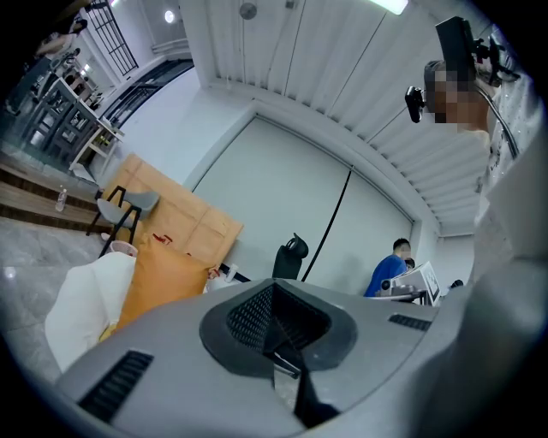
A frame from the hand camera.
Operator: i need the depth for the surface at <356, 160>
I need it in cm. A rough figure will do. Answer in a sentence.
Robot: The surface at <356, 160> appears at a camera distance of 163 cm.
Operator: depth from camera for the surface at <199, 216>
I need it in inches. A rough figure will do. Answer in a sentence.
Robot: The depth of the surface at <199, 216> is 46 in.
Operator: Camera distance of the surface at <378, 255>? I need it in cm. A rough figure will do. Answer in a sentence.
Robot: The surface at <378, 255> lies at roughly 157 cm from the camera.
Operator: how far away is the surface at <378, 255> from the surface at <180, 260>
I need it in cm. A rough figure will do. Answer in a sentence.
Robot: Measured point to point, the surface at <180, 260> and the surface at <378, 255> are 228 cm apart.
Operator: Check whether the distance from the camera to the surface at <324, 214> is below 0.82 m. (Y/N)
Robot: N
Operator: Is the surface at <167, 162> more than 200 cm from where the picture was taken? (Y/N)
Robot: N
